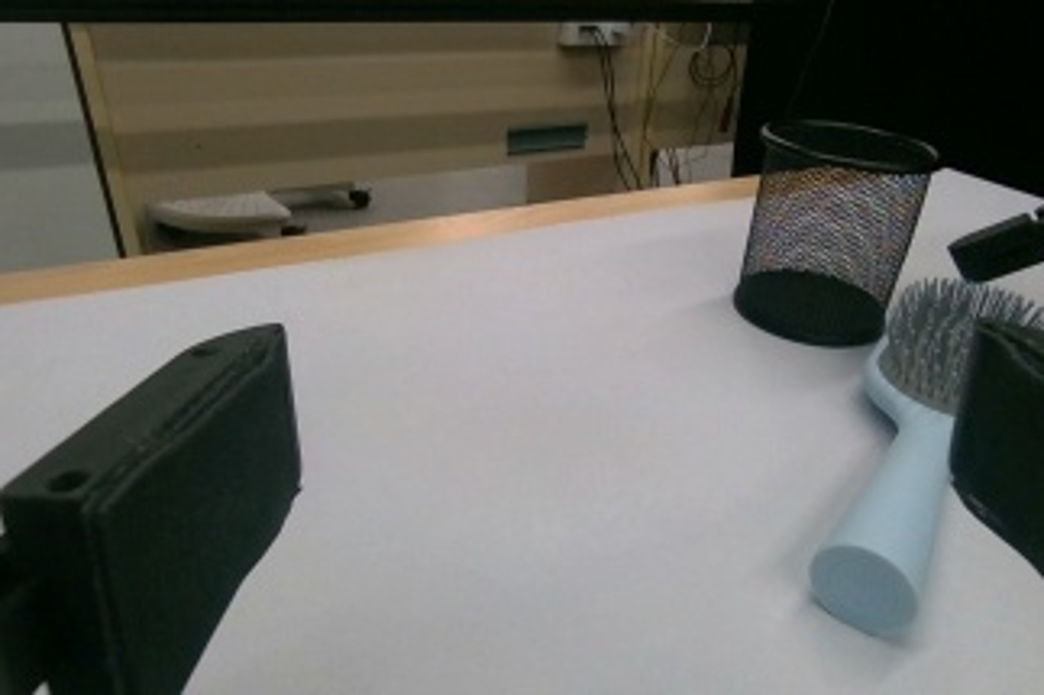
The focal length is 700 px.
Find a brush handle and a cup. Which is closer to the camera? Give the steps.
Brush handle: at (871, 564), depth ≈ 20.3 cm
Cup: at (848, 169), depth ≈ 32.6 cm
Comparison: 20.3 < 32.6
Closer: brush handle
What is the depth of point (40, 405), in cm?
28.4
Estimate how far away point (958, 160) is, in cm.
117.5
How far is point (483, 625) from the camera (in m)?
0.20
